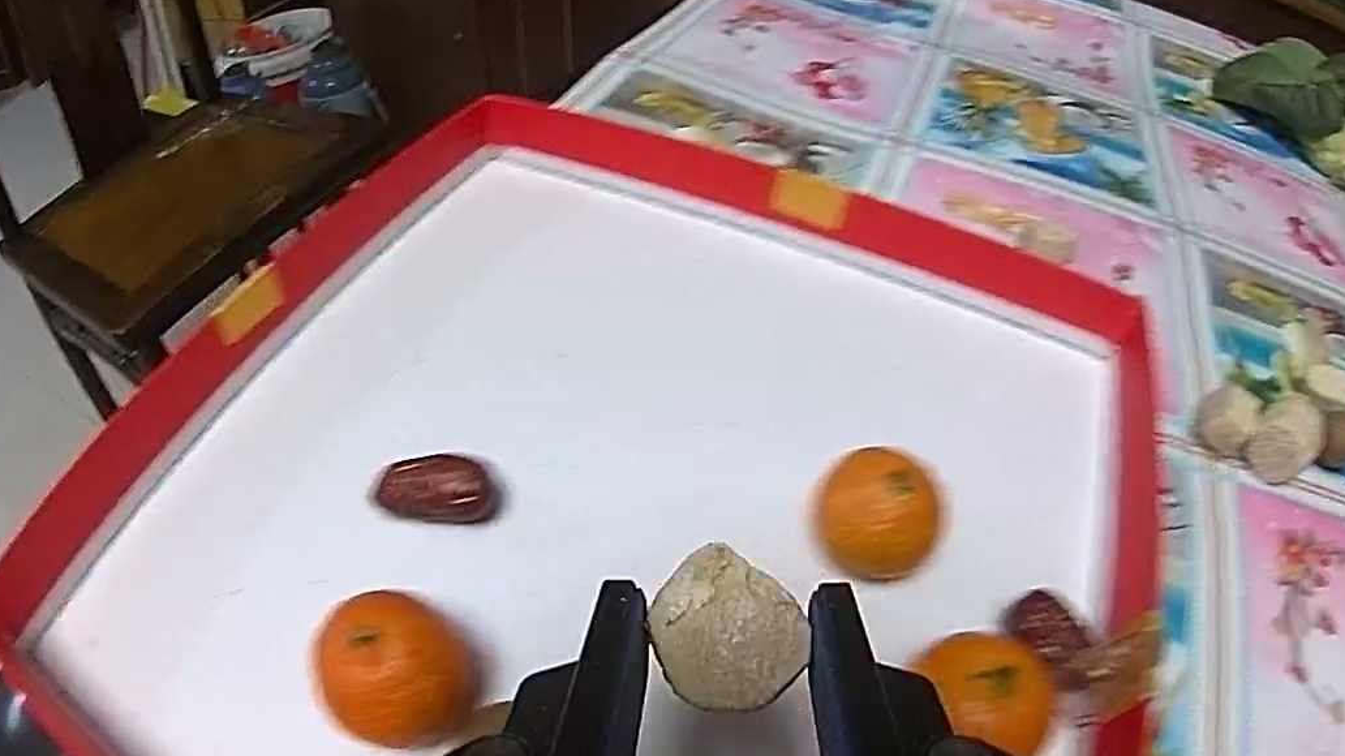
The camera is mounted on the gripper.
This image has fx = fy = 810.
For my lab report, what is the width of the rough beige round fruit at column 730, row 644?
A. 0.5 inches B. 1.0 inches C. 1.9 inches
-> B. 1.0 inches
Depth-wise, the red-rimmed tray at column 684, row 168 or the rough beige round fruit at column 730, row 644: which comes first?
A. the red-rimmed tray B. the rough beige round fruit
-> B. the rough beige round fruit
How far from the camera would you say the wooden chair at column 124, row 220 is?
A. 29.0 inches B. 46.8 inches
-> A. 29.0 inches
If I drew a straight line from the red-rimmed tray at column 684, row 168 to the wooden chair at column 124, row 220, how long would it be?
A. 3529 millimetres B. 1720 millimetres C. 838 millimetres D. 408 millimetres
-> C. 838 millimetres
